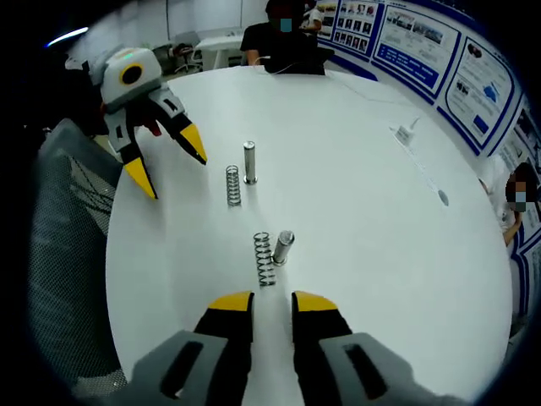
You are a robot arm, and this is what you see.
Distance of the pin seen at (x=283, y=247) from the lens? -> Its depth is about 127 mm.
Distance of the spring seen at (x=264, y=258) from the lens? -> Its depth is about 172 mm.
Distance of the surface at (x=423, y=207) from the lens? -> Its depth is about 227 mm.
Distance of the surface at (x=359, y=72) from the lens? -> Its depth is about 1900 mm.
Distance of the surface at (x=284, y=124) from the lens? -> Its depth is about 293 mm.
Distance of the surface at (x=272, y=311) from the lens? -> Its depth is about 145 mm.
